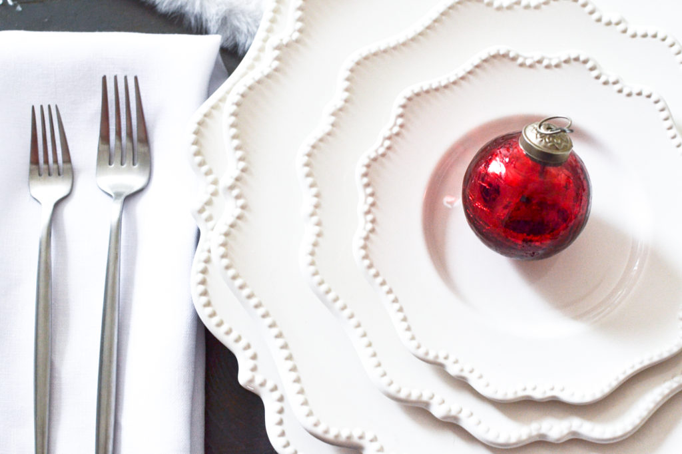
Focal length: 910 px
Does the red christmas ornament at pixel 527,192 measure wider than 12 cm across? (Y/N)
N

Does the gold ornament cap at pixel 547,141 measure wider than 5 cm across? (Y/N)
N

what's the real distance the red christmas ornament at pixel 527,192 to the fork tine at pixel 104,128
I need it in cm.
About 23.6 cm

Depth check: which is nearer the camera, the fork tine at pixel 104,128 or the red christmas ornament at pixel 527,192?
The red christmas ornament

How long would the fork tine at pixel 104,128 be if I held it up to a ruler? I need it in cm.
About 4.9 cm

Depth reading at the gold ornament cap at pixel 547,141? I need it in cm.
About 39.2 cm

